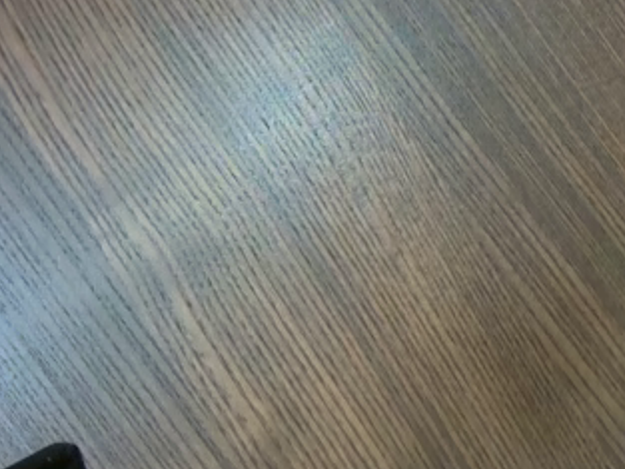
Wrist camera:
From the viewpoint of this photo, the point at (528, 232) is 19.9 centimeters away.
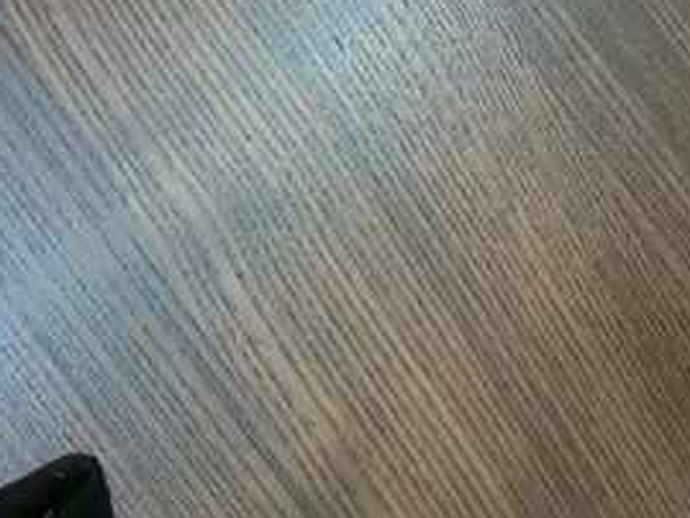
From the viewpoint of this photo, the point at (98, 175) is 21.7 centimeters away.
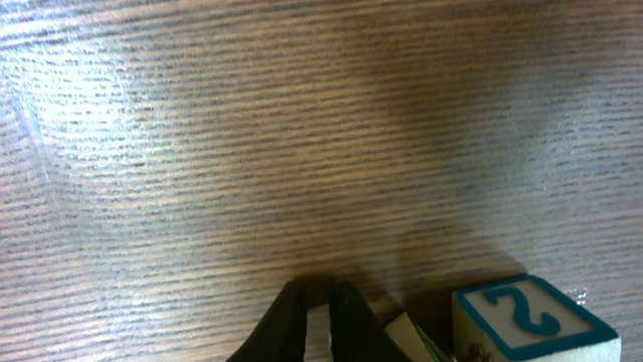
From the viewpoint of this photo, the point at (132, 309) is 9.2 centimeters away.
